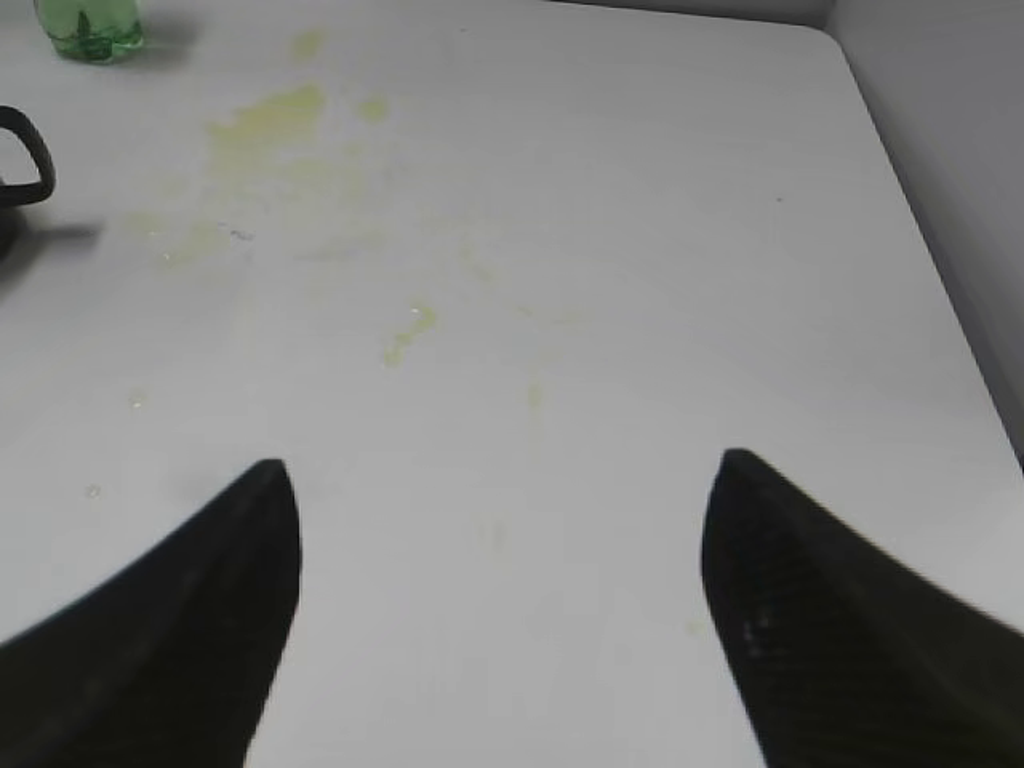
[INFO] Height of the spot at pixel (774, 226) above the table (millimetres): 0
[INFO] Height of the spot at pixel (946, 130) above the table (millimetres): 34
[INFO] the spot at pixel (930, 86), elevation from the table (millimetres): 40
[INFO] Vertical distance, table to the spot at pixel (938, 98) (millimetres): 40
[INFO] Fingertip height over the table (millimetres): 199
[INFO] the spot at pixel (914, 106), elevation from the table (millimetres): 23
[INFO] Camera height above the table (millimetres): 310
